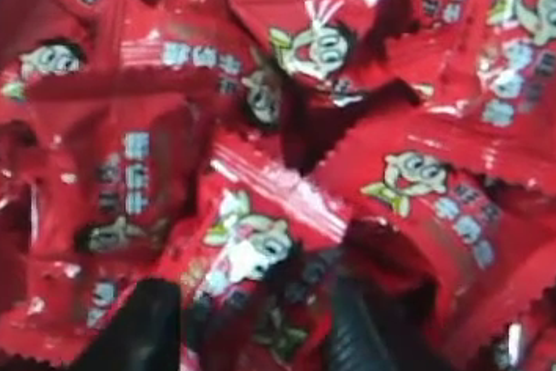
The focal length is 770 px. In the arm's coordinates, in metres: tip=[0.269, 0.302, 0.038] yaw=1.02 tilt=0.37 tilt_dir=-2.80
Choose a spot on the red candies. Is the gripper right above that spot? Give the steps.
Red candies: at (515, 47)
Spot straight below the gripper: (273, 308)
Error right in the picture ≈ 0.036 m
Error up in the picture ≈ 0.044 m
Picture right, in the arm's axes = (cos(yaw), sin(yaw)) = (cos(1.02), sin(1.02)) = (0.523, 0.852)
Picture up, in the arm's axes = (-sin(yaw), cos(yaw)) = (-0.852, 0.523)
Move = error right × picture right + error up × picture up = 0.036 × (0.523, 0.852) + 0.044 × (-0.852, 0.523) = (-0.019, 0.054) m
New position = tip + move = (0.269, 0.302) + (-0.019, 0.054) = (0.250, 0.356) m
Distance to move = √((-0.019)² + 0.054²) = 0.057 m
Lined up (within 0.02 m)? 0.057 ≥ 0.02, so no
